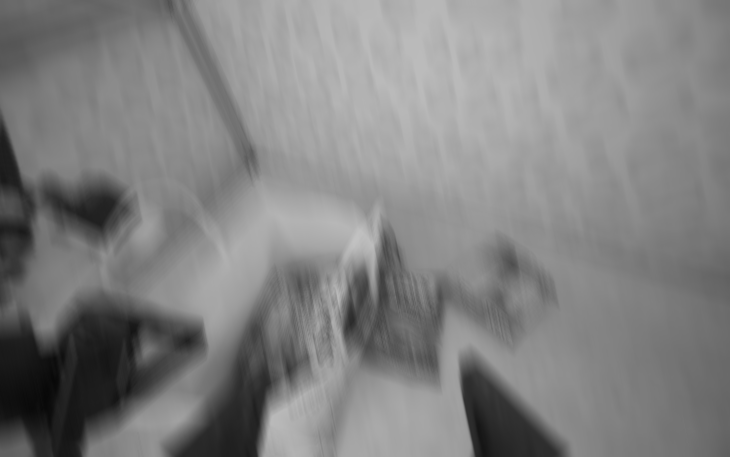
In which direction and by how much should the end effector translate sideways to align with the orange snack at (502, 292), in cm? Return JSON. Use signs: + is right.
{"right_cm": 24.3}
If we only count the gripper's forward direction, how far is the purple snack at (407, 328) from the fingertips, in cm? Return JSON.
{"value_cm": 24.2}
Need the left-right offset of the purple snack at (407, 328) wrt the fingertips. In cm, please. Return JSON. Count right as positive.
{"right_cm": 7.1}
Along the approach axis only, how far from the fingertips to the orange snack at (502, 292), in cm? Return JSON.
{"value_cm": 29.3}
